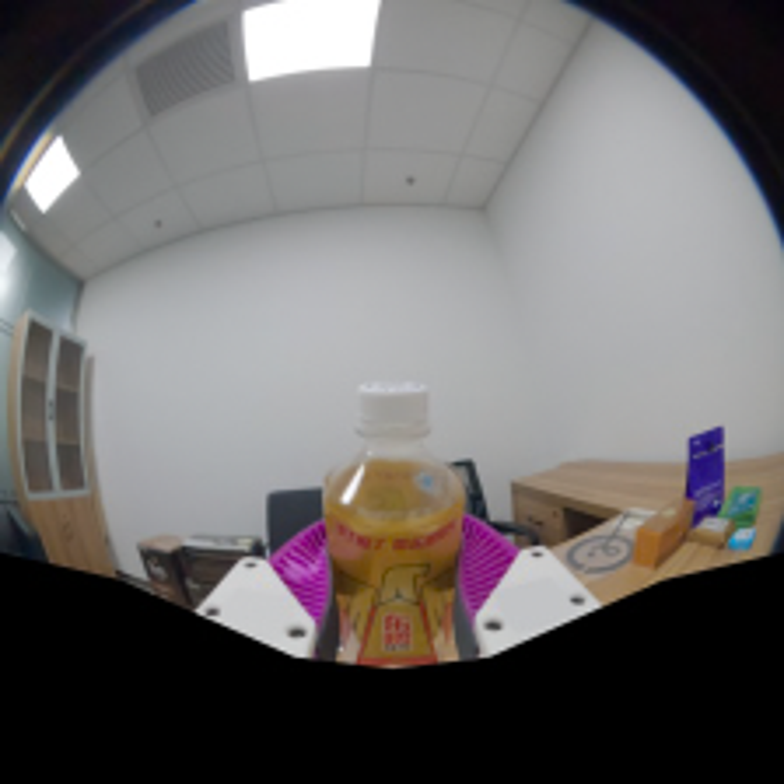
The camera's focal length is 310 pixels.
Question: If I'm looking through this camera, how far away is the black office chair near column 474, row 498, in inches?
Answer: 47.1 inches

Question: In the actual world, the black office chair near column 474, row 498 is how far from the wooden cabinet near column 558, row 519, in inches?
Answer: 14.9 inches

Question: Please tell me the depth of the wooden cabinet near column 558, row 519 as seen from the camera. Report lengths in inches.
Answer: 36.4 inches

